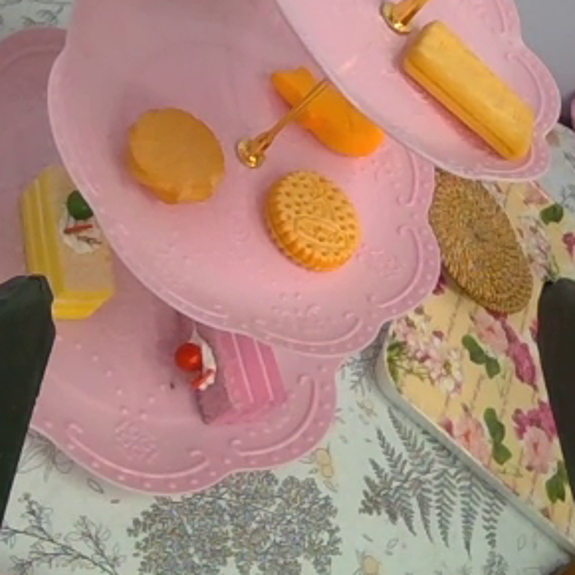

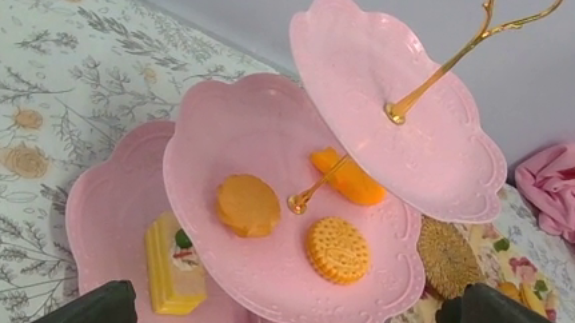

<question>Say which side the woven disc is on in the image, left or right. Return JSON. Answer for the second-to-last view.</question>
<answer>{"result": "right"}</answer>
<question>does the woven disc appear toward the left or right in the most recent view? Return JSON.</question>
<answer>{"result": "right"}</answer>
